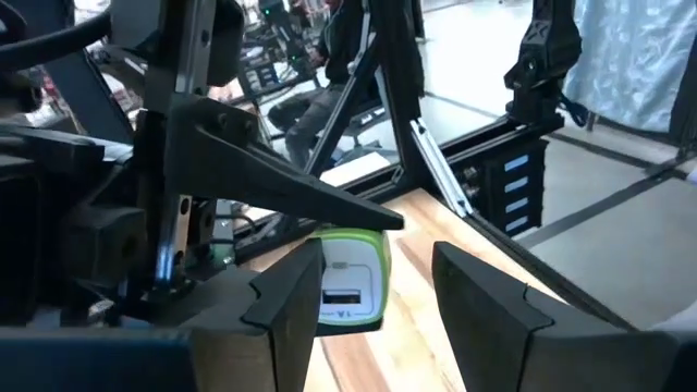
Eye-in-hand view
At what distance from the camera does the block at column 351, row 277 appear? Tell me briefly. It's about 10.7 cm away.
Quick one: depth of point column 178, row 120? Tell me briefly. Looks like 10.2 cm.
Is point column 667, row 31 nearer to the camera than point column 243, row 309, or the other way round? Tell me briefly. point column 243, row 309
